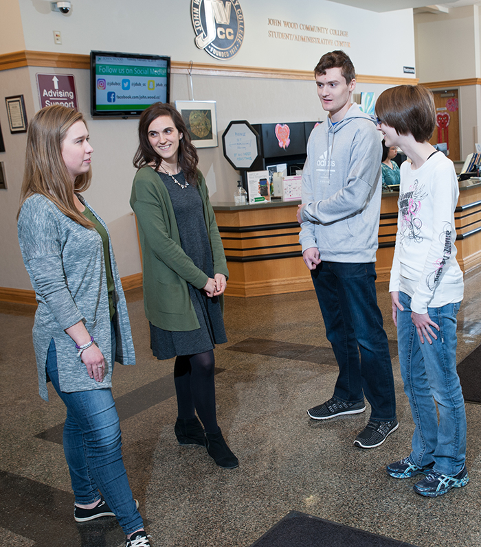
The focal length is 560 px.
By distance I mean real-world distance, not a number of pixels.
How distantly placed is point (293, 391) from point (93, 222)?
1737 mm

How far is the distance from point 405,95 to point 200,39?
5.78 meters

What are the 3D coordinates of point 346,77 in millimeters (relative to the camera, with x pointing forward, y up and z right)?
(2439, 858, 464)

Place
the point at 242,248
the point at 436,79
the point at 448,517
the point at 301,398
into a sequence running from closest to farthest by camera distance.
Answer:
the point at 448,517 < the point at 301,398 < the point at 242,248 < the point at 436,79

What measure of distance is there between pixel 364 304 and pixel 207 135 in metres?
5.39

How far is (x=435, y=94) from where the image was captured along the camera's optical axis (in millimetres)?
14250

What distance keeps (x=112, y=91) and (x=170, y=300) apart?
4368 millimetres

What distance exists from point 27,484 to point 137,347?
1863mm

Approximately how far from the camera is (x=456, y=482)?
2078 millimetres

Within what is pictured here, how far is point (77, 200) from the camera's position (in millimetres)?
1896

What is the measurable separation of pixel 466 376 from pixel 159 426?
173 cm

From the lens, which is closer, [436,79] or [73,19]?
[73,19]

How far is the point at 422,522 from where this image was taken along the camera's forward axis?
6.30 feet

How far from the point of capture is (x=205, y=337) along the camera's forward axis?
2367 mm

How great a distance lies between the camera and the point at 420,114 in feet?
6.24

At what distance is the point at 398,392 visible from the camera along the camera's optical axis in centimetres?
303

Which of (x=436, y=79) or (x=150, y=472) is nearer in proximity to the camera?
(x=150, y=472)

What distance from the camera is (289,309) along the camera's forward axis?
5.01 metres

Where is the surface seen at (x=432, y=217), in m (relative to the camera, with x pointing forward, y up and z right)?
(1.90, 0.19, 0.65)

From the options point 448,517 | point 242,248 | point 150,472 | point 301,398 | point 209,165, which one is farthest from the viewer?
point 209,165

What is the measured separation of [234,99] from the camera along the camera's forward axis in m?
7.73

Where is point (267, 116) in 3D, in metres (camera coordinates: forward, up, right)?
(8.31, 2.34, 0.40)

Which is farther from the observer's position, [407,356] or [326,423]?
[326,423]
